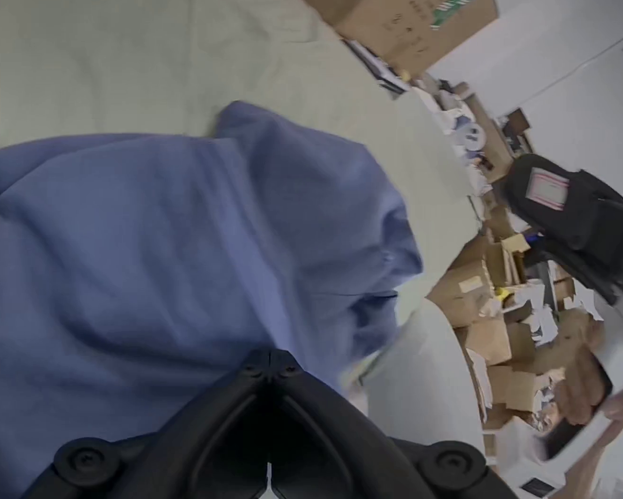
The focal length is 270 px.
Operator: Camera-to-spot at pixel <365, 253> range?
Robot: 18.9 cm.
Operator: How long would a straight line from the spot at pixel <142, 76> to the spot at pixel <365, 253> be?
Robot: 21.5 cm.
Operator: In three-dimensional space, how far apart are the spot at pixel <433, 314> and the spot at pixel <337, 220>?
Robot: 20.8 cm.
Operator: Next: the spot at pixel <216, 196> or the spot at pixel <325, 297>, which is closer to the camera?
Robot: The spot at pixel <216, 196>.
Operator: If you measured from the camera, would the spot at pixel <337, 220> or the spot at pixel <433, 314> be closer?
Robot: The spot at pixel <337, 220>.
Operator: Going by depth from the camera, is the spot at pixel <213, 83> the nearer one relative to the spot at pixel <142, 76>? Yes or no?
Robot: No.
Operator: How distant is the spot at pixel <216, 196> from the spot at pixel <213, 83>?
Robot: 13.9 cm.
